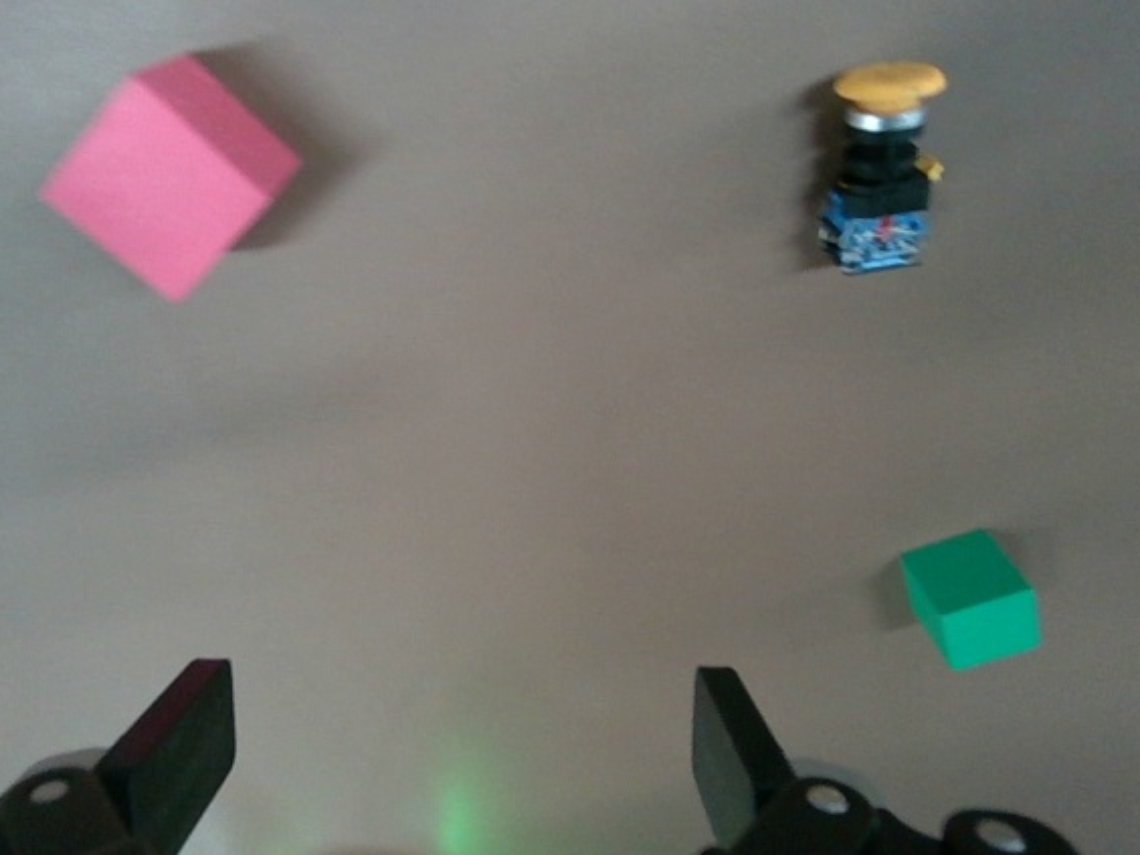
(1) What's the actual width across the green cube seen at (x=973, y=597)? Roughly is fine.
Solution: roughly 57 mm
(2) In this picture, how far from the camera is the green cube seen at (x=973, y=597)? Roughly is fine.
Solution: roughly 416 mm
